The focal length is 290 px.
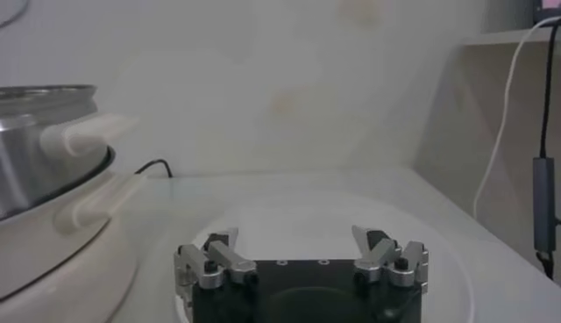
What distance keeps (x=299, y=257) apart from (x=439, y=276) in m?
0.160

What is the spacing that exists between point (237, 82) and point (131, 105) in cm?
22.6

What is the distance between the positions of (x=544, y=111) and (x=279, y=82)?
1.416 feet

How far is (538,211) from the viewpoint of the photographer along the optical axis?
378 mm

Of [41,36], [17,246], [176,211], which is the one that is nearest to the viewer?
[17,246]

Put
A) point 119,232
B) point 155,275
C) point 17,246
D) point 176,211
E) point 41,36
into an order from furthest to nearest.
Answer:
point 41,36, point 176,211, point 155,275, point 119,232, point 17,246

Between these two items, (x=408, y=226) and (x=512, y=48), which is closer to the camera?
(x=408, y=226)

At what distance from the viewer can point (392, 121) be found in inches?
24.43

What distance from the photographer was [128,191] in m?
0.269

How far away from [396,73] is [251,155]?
34.7 centimetres

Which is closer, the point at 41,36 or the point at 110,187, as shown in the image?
the point at 110,187

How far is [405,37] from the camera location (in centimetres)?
56.2

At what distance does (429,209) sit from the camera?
1.540 ft

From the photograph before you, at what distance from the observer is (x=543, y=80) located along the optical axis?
1.904 feet

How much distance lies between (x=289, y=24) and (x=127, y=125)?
1.302ft

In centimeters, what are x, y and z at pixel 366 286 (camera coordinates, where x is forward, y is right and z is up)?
(14.0, 4.1, -5.8)

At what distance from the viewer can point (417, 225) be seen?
0.376 metres

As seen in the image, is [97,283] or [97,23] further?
[97,23]

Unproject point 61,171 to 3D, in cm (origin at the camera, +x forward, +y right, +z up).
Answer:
(22.8, -17.7, -0.4)

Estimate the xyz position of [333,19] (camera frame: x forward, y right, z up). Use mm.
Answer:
(546, 96, 279)

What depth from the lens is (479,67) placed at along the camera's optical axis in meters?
0.588

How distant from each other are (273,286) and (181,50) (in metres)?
0.539

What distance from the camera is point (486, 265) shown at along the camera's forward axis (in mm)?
344
